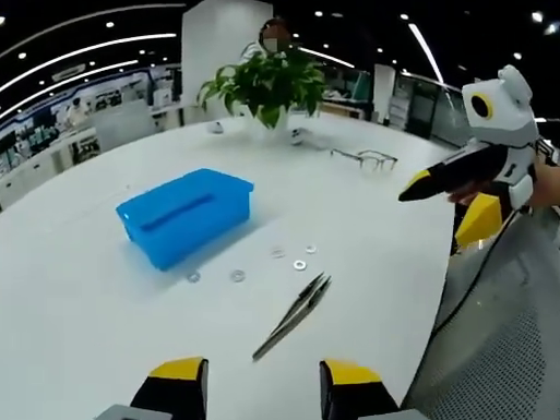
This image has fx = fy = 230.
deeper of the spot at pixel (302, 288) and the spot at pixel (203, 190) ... The spot at pixel (203, 190).
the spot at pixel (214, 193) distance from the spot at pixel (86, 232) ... 246 millimetres.
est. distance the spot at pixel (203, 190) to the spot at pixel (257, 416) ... 342 millimetres.
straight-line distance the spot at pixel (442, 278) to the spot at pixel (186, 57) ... 3920 millimetres.
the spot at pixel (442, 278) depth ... 251 millimetres.
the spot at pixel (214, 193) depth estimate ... 386 millimetres.
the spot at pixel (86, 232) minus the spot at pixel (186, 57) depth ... -2487 millimetres.
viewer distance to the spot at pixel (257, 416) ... 118 millimetres.
